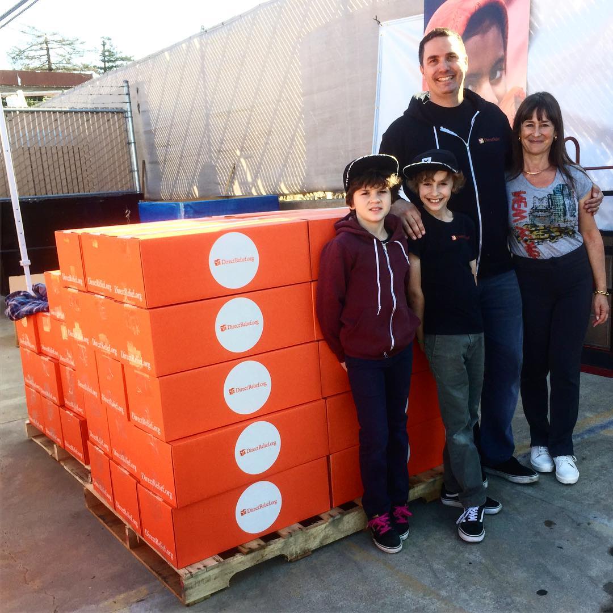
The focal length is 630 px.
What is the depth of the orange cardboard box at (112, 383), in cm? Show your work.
Endpoints: (96, 350), (128, 416)
Physical span ~ 34.0 cm
Span in the image = sqrt((128 - 96)**2 + (416 - 350)**2) = 73 px
Depth = focal length * physical span / span in the image = 630 * 34.0 / 73 = 293.4 cm
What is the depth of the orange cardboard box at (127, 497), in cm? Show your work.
Endpoints: (109, 460), (140, 535)
Physical span ~ 38.5 cm
Span in the image = sqrt((140 - 109)**2 + (535 - 460)**2) = 81 px
Depth = focal length * physical span / span in the image = 630 * 38.5 / 81 = 299.4 cm
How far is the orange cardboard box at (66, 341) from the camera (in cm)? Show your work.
Endpoints: (61, 321), (67, 366)
Physical span ~ 28.8 cm
Span in the image = sqrt((67 - 61)**2 + (366 - 321)**2) = 45 px
Depth = focal length * physical span / span in the image = 630 * 28.8 / 45 = 403.2 cm
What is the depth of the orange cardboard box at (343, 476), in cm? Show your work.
Endpoints: (342, 450), (348, 502)
Physical span ~ 26.0 cm
Span in the image = sqrt((348 - 342)**2 + (502 - 450)**2) = 52 px
Depth = focal length * physical span / span in the image = 630 * 26.0 / 52 = 315.0 cm
